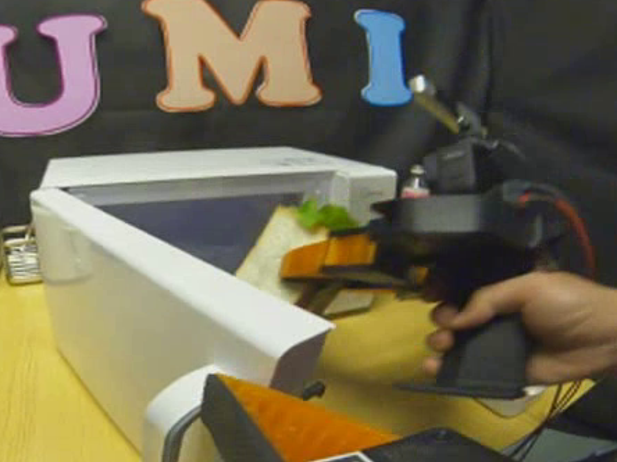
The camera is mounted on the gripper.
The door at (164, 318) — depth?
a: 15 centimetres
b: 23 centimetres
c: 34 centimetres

b

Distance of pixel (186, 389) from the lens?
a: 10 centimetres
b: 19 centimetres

b

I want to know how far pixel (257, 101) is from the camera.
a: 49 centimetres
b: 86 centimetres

b

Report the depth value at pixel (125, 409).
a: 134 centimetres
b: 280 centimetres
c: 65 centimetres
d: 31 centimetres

d

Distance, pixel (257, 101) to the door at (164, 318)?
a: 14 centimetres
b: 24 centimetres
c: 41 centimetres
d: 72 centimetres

d

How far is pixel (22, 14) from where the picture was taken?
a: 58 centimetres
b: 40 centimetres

a

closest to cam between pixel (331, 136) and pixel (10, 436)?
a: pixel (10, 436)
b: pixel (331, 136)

a

